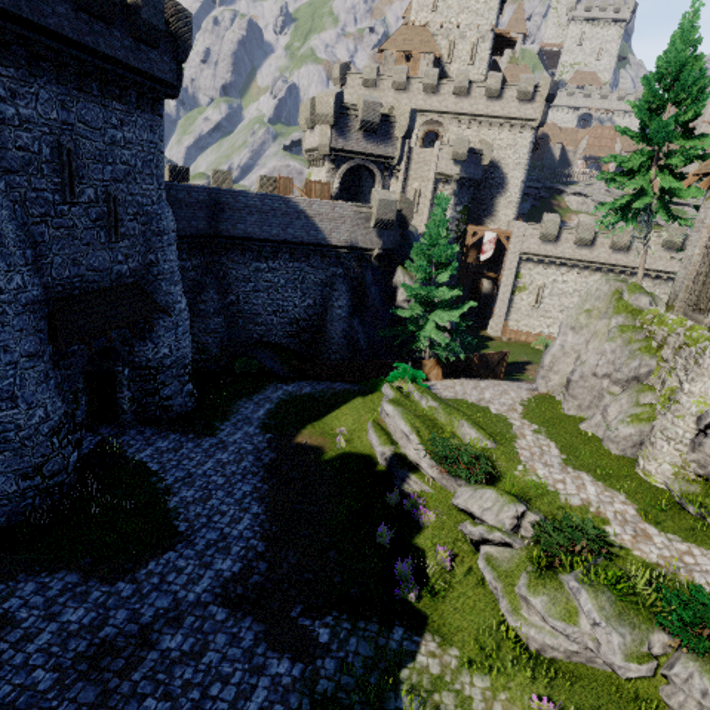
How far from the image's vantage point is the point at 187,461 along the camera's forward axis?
19.0m

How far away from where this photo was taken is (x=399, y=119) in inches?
1283

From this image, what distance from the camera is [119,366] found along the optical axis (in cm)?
2028

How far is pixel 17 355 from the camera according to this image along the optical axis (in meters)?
13.8

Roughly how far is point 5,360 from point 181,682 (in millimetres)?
10064

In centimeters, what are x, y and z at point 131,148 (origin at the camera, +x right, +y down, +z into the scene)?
(-875, -802, 1846)

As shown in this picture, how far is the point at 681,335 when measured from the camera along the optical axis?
1901 centimetres

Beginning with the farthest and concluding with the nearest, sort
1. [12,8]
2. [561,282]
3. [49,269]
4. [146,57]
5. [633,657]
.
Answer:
[561,282] > [146,57] > [49,269] > [12,8] > [633,657]

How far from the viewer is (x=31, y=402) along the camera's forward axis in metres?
14.4

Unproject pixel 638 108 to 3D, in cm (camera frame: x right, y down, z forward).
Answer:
(1370, -1191, 2362)

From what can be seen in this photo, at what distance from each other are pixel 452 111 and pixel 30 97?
42090 mm

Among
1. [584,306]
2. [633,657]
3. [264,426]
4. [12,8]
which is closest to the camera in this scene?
[633,657]

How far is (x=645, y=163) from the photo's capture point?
24.8 meters

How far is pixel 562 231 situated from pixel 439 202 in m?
21.6

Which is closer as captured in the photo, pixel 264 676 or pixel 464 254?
pixel 264 676

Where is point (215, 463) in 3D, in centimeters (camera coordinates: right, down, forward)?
(-568, 441, 1904)

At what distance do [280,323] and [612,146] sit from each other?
76063mm

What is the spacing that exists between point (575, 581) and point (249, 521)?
32.8 feet

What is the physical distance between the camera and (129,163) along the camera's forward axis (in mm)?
18513

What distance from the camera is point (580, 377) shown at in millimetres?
21803

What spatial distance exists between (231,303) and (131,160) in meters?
11.9

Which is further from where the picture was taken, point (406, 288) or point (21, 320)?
point (406, 288)

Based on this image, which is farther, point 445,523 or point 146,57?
point 146,57
